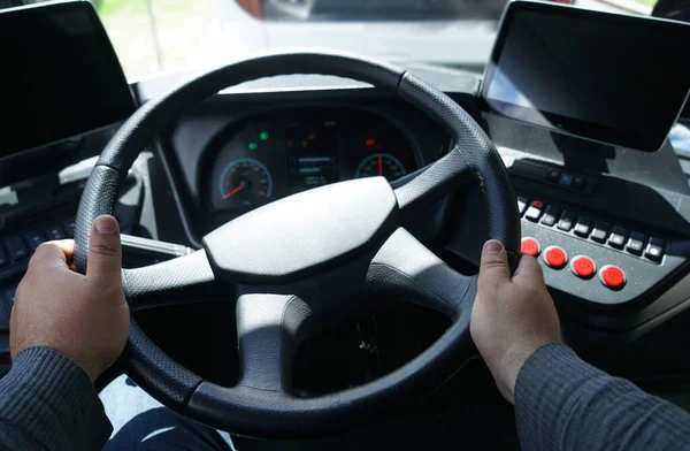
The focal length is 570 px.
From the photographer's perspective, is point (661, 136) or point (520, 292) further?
point (661, 136)

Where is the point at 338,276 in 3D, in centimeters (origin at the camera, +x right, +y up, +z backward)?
(-1, -8, -86)

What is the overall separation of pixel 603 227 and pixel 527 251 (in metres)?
0.15

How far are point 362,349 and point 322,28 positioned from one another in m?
1.45

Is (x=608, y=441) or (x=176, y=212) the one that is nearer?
(x=608, y=441)

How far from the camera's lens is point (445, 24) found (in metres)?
2.09

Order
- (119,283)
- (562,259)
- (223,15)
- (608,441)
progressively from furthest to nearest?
(223,15) → (562,259) → (119,283) → (608,441)

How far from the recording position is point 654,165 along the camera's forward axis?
44.7 inches

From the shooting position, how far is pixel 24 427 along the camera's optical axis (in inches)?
21.9

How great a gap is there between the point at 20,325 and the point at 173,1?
45.4 inches

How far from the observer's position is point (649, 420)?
0.55m

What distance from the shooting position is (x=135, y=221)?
43.6 inches

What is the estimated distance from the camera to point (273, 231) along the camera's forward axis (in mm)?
896

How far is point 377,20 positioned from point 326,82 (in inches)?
46.4

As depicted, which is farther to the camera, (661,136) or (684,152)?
(684,152)

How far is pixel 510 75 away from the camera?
3.68 ft

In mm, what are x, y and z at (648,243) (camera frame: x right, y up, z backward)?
(543, -32, -1015)

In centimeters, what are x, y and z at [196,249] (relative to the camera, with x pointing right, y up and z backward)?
(-29, -5, -111)

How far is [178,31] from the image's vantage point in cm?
159

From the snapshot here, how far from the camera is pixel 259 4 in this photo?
7.62ft

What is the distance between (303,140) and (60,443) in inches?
29.0

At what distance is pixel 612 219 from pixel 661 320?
20 cm

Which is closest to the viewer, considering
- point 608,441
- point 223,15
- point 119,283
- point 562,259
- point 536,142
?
point 608,441
